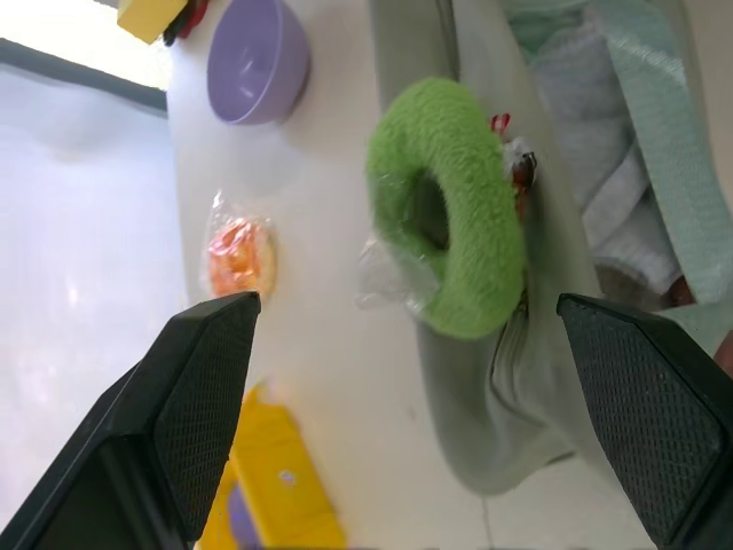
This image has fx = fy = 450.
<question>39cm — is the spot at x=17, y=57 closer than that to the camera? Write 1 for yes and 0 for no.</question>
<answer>0</answer>
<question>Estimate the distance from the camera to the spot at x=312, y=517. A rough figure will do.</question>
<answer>Maybe 41cm.</answer>
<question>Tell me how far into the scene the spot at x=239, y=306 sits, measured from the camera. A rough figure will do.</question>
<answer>Looks like 9cm.</answer>
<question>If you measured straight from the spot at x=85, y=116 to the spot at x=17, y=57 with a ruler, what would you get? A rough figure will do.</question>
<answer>~13cm</answer>
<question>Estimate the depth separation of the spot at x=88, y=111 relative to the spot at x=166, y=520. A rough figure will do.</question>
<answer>It's 79cm farther away.</answer>
